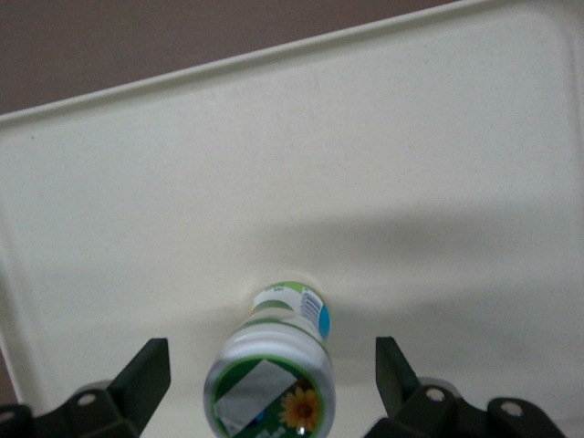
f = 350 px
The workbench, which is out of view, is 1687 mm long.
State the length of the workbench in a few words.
1687 mm
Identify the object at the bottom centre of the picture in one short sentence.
It is a white plastic bottle with a green label.
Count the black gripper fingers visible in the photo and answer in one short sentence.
There are two black gripper fingers.
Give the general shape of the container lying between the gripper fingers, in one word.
Cylindrical
How far into the scene is the spot near x=274, y=379, counting from the camera?
13.3 cm
